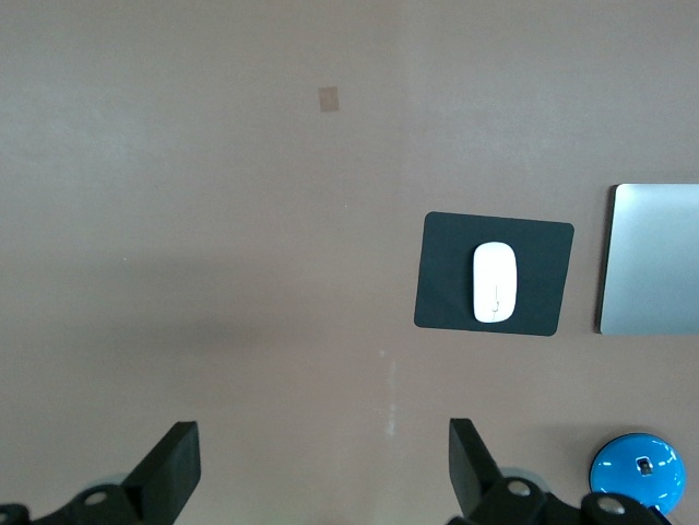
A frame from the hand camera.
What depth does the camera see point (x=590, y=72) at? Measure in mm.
538 millimetres

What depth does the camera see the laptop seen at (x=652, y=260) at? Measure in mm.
580 millimetres

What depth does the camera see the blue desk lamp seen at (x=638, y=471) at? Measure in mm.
629 millimetres

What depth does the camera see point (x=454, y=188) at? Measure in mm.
562 millimetres

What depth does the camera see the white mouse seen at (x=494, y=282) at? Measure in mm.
567 millimetres

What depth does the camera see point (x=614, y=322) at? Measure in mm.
596 millimetres

